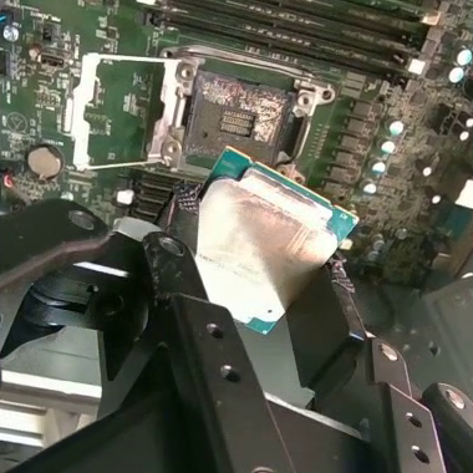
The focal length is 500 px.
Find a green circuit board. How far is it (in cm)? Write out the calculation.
Pixel: (376, 69)
Opposite edges: (0, 133), (452, 133)
Apparent span = 452 − 0 = 452 px
True span ≈ 27.5 cm
Distance = focal length × true span ÷ apparent span = 500 × 27.5 ÷ 452 = 30.4 cm
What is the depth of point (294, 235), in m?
0.143
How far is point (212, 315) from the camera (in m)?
0.090
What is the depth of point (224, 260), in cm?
14.8
